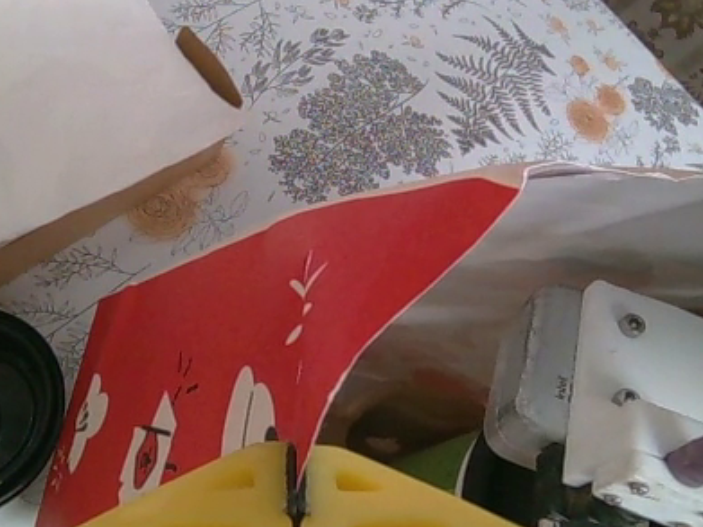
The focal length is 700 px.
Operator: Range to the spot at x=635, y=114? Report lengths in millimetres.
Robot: 615 millimetres or so.
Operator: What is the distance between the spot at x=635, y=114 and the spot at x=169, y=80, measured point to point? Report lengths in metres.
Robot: Roughly 0.419 metres in a straight line.
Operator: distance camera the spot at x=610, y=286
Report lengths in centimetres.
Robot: Depth: 17.8 centimetres.
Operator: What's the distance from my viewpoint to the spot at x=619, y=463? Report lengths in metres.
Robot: Approximately 0.143 metres.
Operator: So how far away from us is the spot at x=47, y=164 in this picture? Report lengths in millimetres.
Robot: The depth is 322 millimetres.
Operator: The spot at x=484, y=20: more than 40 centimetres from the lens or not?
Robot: yes
